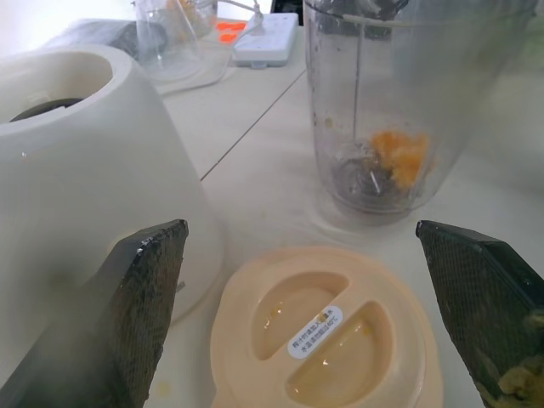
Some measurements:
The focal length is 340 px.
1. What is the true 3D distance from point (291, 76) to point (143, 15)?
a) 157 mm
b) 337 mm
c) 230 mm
c
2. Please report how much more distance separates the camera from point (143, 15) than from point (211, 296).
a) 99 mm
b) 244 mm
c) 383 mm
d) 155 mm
b
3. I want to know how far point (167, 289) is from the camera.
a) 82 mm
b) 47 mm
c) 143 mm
a
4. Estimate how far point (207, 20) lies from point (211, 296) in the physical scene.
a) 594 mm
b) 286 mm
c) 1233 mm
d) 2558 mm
a
